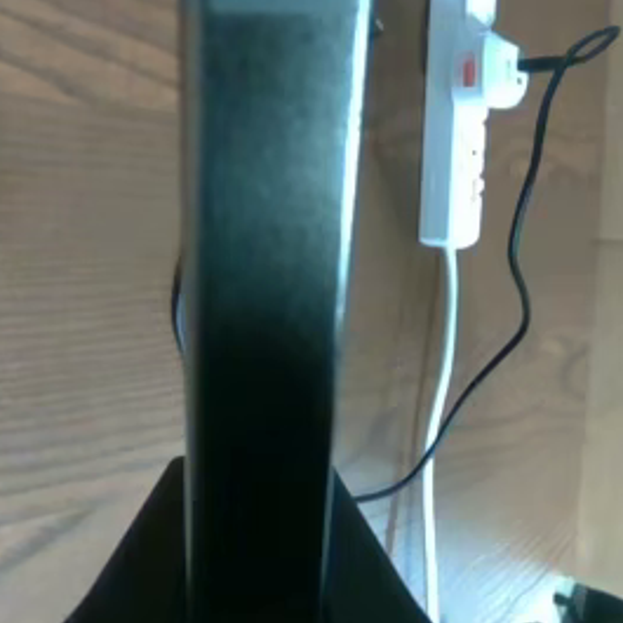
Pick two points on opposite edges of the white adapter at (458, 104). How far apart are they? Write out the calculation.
Actual size ≈ 5.9 cm
Edges: (427, 103), (511, 106)
Apparent size = √((511 - 427)² + (106 - 103)²) = 84 px
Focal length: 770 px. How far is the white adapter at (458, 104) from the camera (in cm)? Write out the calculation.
Distance from the camera = focal length × actual size / apparent size = 770 × 5.9 / 84 = 54.1 cm
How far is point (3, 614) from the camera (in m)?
0.312
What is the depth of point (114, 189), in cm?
34.2
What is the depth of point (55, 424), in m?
0.326
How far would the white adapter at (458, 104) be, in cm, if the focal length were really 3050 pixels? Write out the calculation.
Distance from the camera = focal length × actual size / apparent size = 3050 × 5.9 / 84 = 214.2 cm
